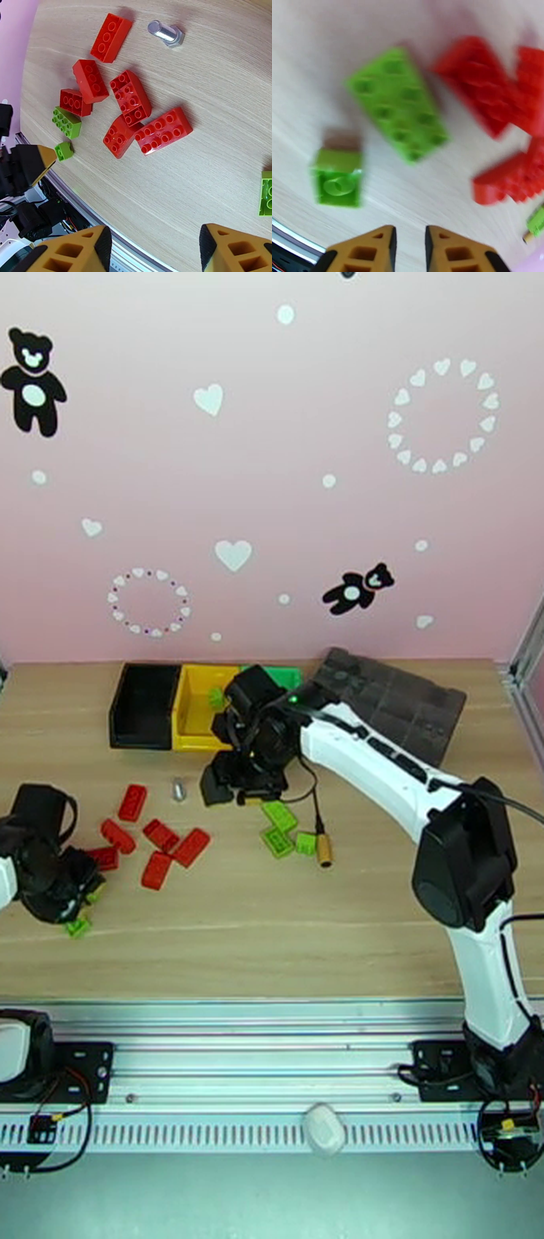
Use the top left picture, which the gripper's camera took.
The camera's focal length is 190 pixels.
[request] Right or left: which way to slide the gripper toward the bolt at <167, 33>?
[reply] right
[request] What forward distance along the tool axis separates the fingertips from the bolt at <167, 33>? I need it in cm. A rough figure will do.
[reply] 13
